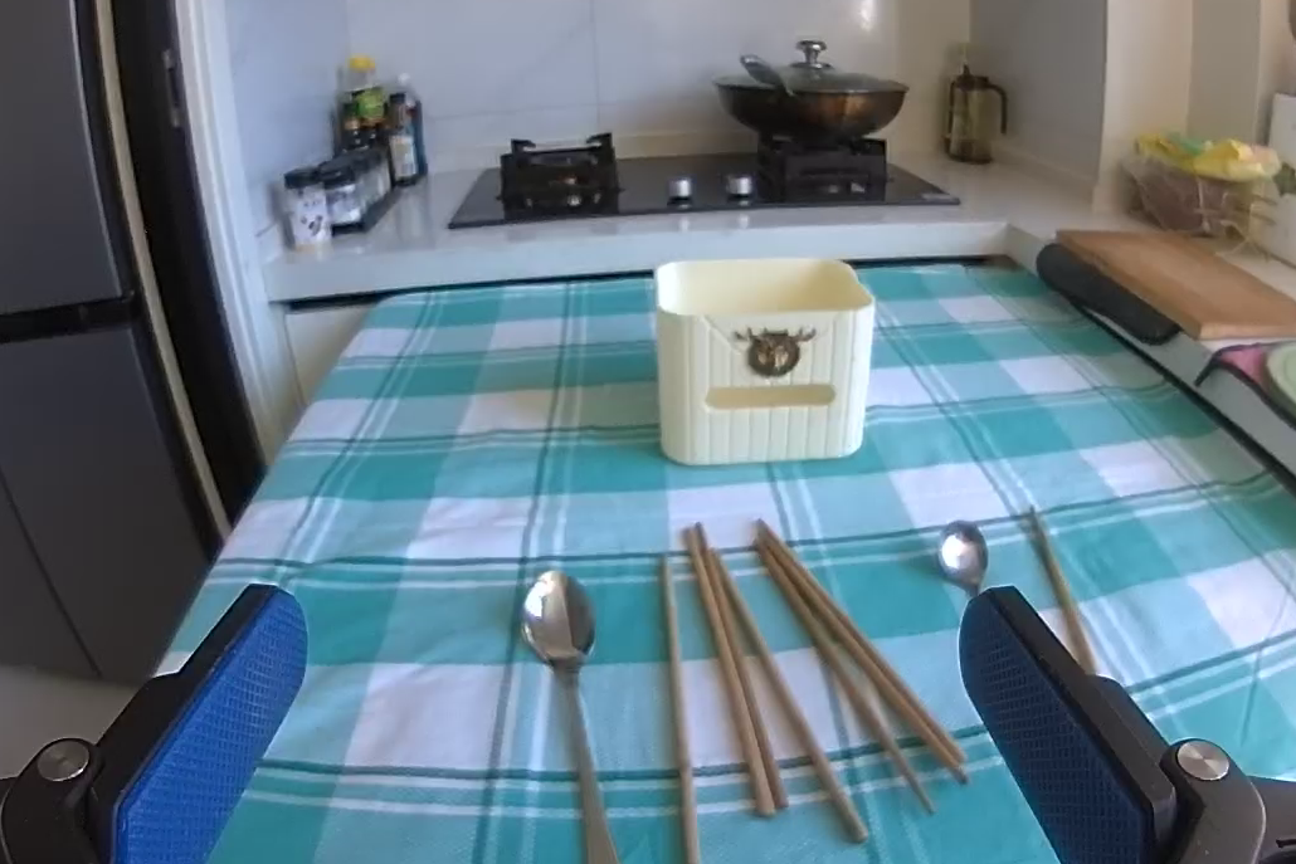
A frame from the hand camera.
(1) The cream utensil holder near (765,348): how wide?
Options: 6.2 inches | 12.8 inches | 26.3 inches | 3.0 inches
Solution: 6.2 inches
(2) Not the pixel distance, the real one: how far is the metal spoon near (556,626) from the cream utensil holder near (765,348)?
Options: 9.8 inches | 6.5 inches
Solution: 9.8 inches
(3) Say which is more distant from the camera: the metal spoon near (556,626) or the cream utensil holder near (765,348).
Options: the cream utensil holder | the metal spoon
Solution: the cream utensil holder
